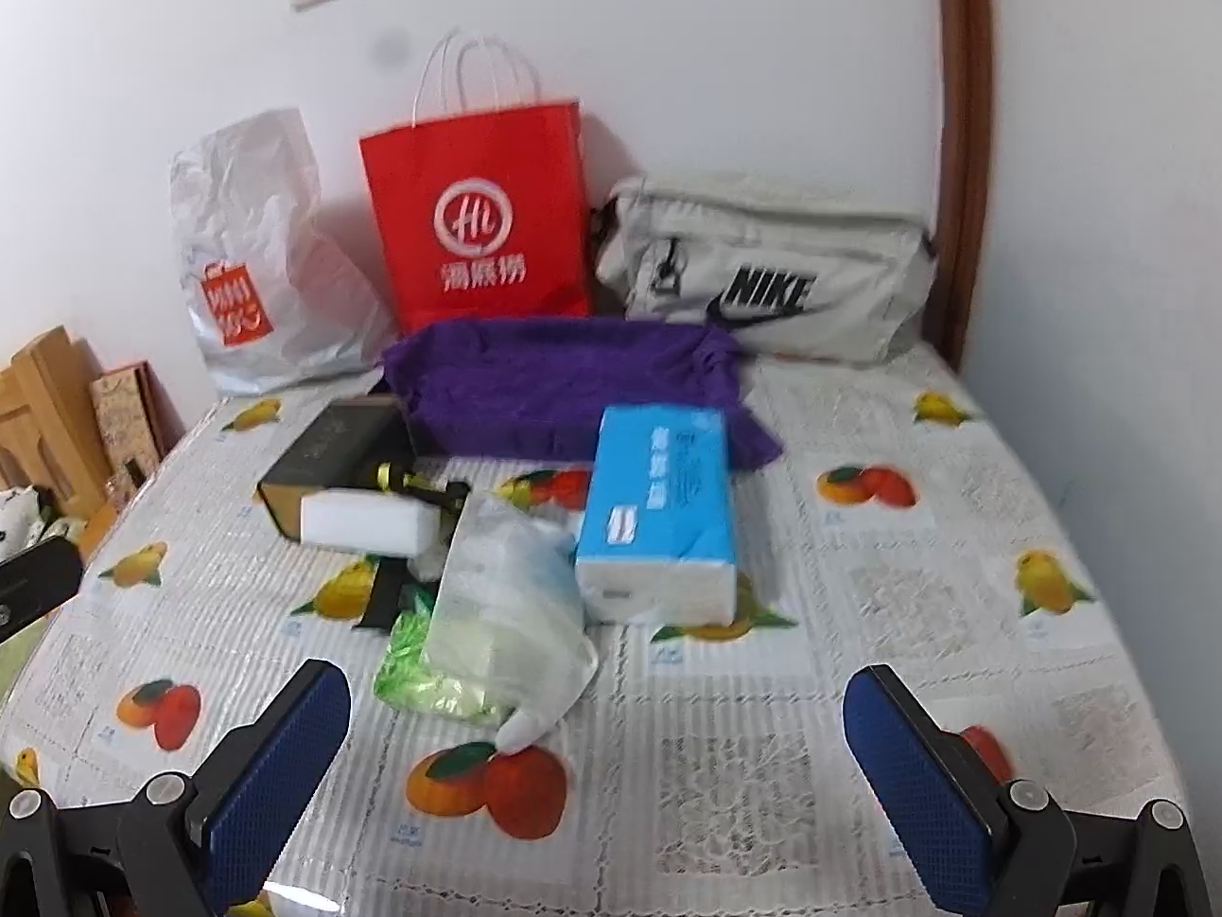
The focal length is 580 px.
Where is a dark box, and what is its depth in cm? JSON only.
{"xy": [329, 456], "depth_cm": 40.0}
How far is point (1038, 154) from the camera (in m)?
0.44
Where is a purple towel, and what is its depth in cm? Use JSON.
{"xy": [567, 384], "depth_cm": 56.5}
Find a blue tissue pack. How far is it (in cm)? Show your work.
Pixel: (656, 507)
Endpoints: (584, 515), (734, 515)
Span in the image = 734 - 584 = 150 px
Real span: about 8.8 cm
Distance from the camera = focal length * real span / span in the image = 580 * 8.8 / 150 = 34.0 cm
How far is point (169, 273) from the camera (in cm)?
68.5
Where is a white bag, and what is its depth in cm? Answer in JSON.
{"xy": [254, 261], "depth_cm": 50.2}
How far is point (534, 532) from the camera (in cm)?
33.4
